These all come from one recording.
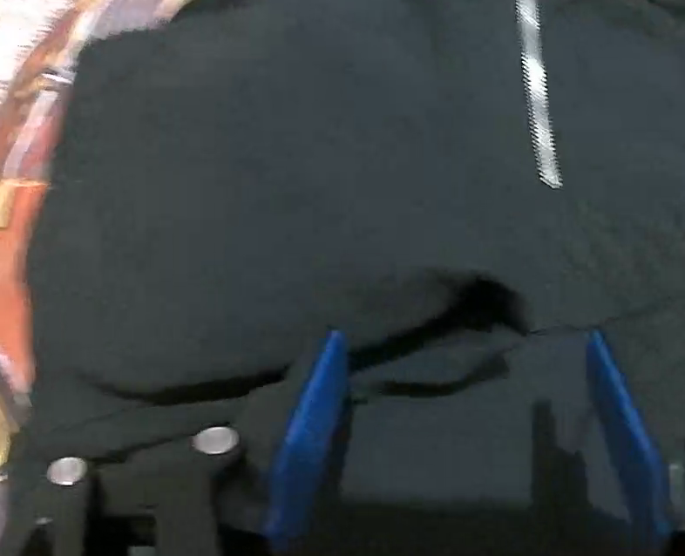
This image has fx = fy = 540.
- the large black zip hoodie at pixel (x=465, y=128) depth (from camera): 20.8 centimetres
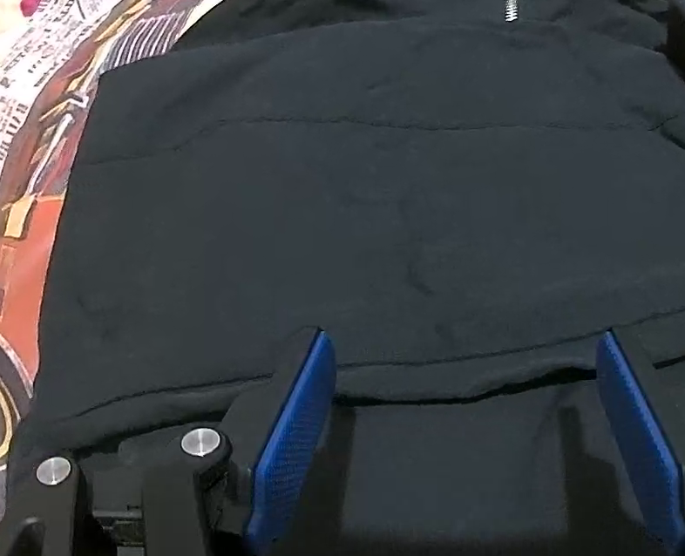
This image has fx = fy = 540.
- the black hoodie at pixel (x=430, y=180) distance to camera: 20.8 centimetres
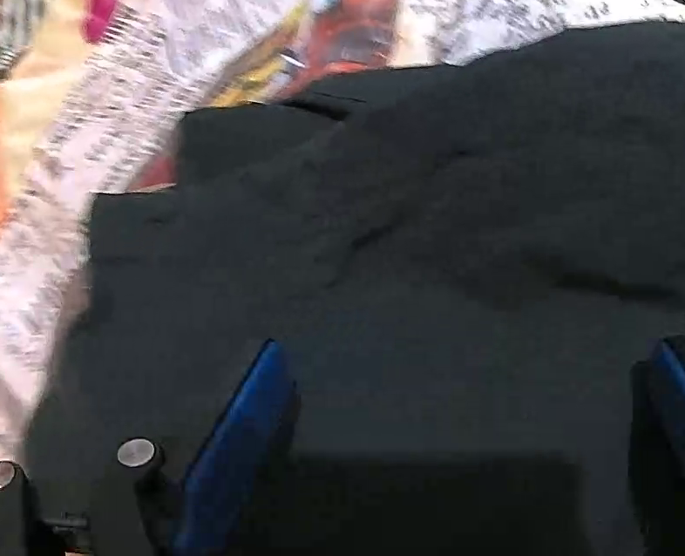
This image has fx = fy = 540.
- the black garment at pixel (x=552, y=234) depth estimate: 11.5 centimetres
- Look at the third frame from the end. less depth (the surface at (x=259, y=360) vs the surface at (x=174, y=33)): the surface at (x=259, y=360)
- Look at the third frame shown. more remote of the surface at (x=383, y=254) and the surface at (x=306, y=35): the surface at (x=306, y=35)
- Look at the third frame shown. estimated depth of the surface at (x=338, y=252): 14.0 centimetres
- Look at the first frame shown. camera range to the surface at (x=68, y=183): 24.4 centimetres
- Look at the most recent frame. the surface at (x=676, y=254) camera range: 10.5 centimetres
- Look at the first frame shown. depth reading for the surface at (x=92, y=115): 25.8 centimetres
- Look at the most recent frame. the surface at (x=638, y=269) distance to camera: 10.9 centimetres
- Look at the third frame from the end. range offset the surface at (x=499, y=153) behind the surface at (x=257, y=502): 12.5 centimetres
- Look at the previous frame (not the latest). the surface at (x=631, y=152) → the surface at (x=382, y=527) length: 17.6 centimetres
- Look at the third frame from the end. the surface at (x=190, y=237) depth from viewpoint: 20.2 centimetres
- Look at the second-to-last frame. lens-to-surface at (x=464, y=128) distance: 21.9 centimetres
